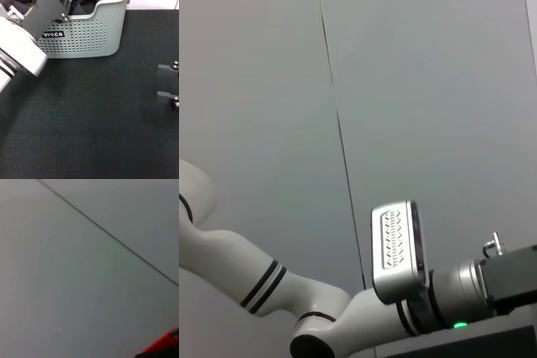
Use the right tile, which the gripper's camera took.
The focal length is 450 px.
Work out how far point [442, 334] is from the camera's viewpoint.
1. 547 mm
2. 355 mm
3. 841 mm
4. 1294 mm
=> 3
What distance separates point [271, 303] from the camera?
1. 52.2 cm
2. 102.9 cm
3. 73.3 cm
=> 1
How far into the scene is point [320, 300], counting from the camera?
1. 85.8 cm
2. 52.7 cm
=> 2
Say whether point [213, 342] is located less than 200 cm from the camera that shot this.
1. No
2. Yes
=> 2
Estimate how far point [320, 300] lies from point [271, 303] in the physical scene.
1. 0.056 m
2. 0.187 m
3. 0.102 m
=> 1
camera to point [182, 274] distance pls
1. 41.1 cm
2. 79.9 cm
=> 2
